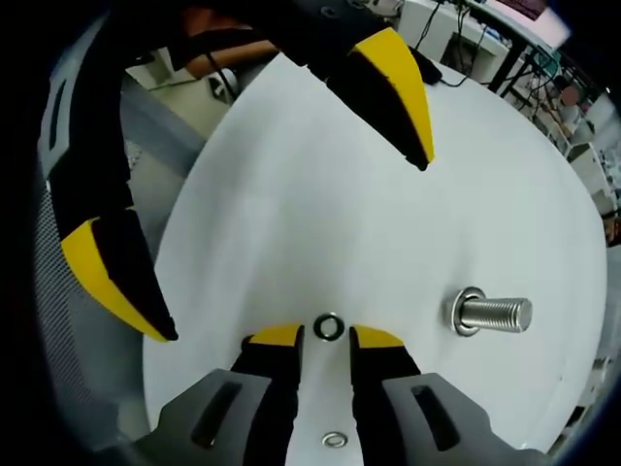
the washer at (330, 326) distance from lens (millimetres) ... 123
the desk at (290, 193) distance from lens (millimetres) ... 145
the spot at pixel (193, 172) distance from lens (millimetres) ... 154
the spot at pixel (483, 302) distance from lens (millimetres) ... 90
